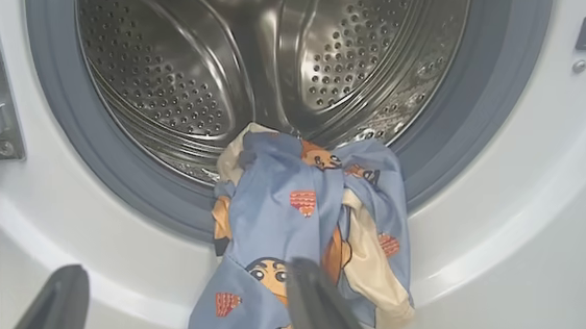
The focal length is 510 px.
deeper of the surface at (189, 112) and the surface at (548, 167): surface at (189, 112)
the surface at (557, 74) depth value (centimeters): 40.1
the surface at (306, 159) depth value (centimeters): 39.7
distance camera to the surface at (504, 3) (centimeters): 38.1
